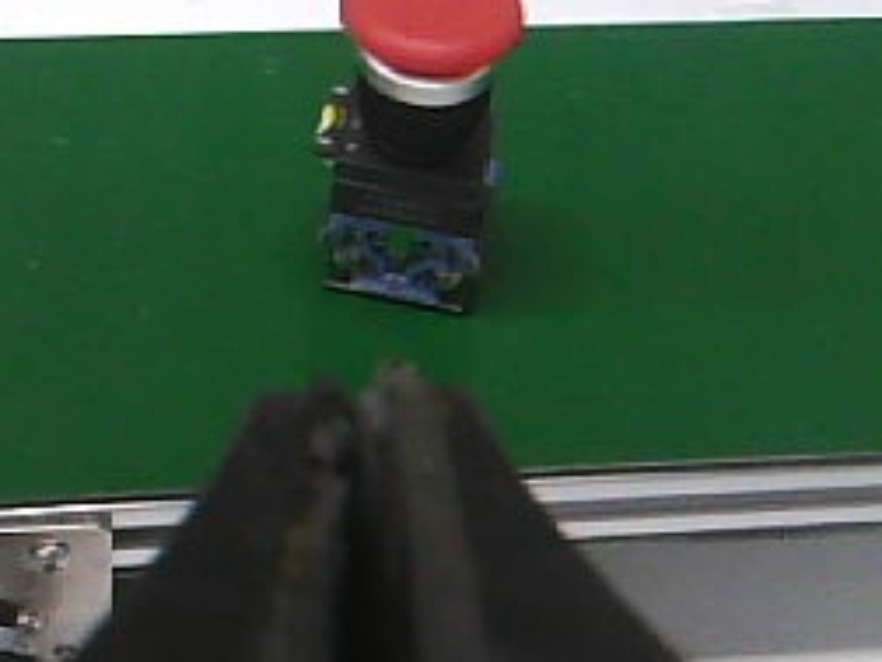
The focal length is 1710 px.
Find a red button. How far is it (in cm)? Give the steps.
Location: (425, 12)
Edges: (341, 15), (523, 15)
Size in the image = 523 - 341 = 182 px
Real size ≈ 3.8 cm
Depth = focal length * real size / size in the image = 1710 * 3.8 / 182 = 35.7 cm
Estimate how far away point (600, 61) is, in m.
0.458
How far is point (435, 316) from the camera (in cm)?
38.4
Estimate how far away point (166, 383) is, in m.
0.364
